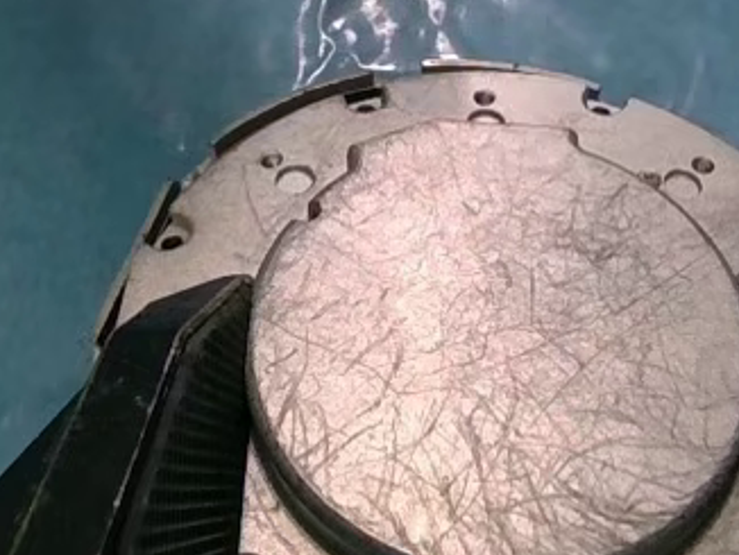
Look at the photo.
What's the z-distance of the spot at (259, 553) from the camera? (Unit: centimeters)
Depth: 8.4 centimeters.
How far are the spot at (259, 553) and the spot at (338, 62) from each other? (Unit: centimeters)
Roughly 12.9 centimeters in a straight line.
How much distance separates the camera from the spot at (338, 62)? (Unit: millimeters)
Estimated at 191 millimeters.
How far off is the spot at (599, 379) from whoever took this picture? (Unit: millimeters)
Roughly 89 millimeters.
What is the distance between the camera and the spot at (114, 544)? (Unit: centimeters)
It's about 6.3 centimeters away.
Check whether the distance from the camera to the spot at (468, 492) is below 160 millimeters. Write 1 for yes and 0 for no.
1
